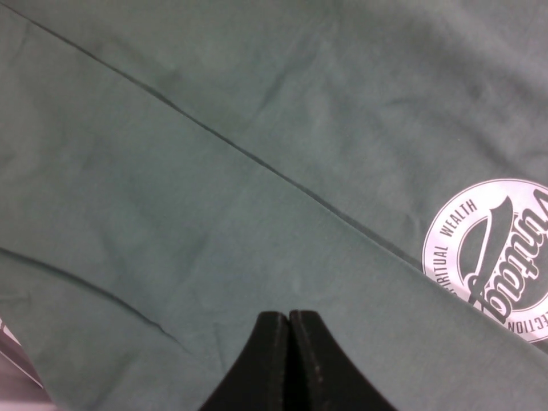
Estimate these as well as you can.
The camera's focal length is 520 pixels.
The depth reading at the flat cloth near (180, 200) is 270 millimetres.
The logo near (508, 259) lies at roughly 257 millimetres from the camera.
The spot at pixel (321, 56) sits 265 millimetres from the camera.
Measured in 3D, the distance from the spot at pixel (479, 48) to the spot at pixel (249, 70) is 115 millimetres.
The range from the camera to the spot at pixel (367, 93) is 263 millimetres.
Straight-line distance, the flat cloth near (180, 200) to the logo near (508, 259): 168 millimetres.
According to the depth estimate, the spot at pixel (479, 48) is 259 millimetres from the camera.
